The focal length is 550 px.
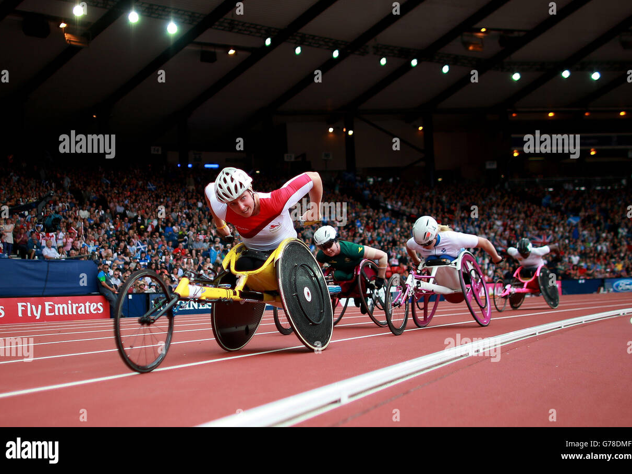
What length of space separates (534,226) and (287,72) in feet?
45.9

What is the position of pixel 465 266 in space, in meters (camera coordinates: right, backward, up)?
(2.11, -7.74, -0.42)

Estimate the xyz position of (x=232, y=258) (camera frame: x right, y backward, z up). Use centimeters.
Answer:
(-75, -495, -20)

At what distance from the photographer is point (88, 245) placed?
1550cm

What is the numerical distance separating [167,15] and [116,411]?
17993 millimetres

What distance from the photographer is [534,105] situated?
3152 cm

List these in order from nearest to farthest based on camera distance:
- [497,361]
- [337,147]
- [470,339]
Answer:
[497,361] → [470,339] → [337,147]

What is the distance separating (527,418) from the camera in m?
2.71

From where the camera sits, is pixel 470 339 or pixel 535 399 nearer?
pixel 535 399

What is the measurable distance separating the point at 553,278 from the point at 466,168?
79.0 feet

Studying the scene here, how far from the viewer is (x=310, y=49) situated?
22955 millimetres

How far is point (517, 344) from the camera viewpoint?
5.50 m

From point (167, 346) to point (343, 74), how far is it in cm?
2317

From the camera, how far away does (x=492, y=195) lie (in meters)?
30.1

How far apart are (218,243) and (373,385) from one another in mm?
14936

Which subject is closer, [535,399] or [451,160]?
[535,399]

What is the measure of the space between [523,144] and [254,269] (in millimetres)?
29716

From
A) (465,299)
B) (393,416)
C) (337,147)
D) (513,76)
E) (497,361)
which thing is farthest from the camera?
(337,147)

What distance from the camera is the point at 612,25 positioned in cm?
2472

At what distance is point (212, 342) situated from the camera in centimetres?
635

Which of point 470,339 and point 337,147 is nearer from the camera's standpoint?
point 470,339

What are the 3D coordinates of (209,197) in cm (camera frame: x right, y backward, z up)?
(-95, -491, 35)

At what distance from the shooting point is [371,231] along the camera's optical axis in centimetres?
2293
